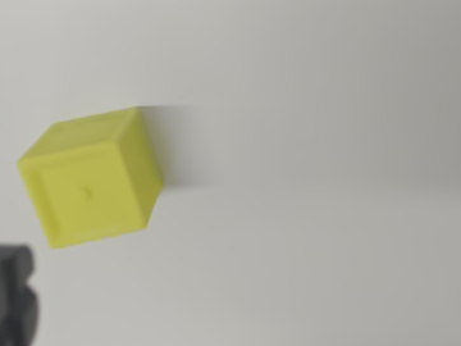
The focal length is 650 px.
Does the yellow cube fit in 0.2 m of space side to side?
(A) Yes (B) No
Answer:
(A) Yes
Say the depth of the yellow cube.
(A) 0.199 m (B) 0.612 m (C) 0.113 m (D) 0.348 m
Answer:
(D) 0.348 m
